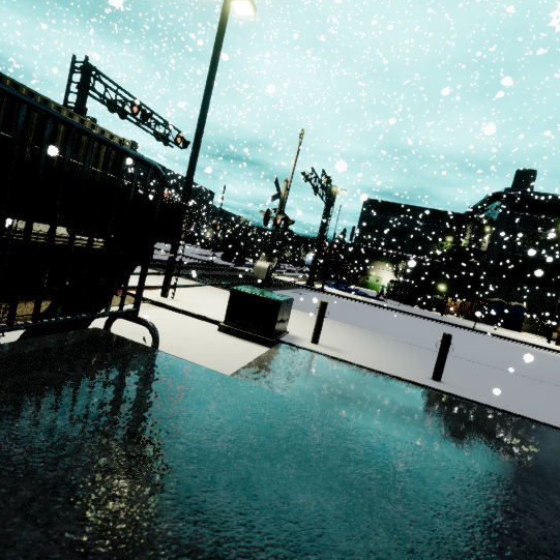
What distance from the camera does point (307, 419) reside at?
1.43m

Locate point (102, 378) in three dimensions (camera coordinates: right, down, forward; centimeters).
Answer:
(-73, 40, 135)

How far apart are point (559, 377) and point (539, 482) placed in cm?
1314

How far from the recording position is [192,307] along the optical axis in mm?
9788

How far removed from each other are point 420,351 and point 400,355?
1876 mm

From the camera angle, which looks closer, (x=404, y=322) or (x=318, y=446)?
(x=318, y=446)

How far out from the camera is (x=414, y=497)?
3.57 feet

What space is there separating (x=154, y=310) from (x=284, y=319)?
359 centimetres

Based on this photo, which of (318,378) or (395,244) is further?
(395,244)

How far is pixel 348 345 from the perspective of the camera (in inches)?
384

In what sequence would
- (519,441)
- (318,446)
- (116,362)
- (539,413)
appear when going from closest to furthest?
(318,446) → (116,362) → (519,441) → (539,413)

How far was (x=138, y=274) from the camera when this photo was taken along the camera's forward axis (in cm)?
1342

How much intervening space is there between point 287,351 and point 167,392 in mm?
6675

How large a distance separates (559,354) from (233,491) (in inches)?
1207

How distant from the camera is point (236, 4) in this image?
1041 cm

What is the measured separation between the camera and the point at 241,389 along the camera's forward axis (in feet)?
5.14

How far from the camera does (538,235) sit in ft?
119

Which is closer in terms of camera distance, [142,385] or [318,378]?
[142,385]

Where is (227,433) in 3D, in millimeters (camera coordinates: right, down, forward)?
(-188, 542, 1184)

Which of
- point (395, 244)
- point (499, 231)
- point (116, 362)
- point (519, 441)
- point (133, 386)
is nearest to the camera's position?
point (133, 386)

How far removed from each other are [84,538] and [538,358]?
24.0 m

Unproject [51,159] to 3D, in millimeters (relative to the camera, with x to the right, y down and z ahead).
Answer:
(-4758, -2492, 6697)

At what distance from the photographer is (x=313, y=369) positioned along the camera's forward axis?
700 centimetres
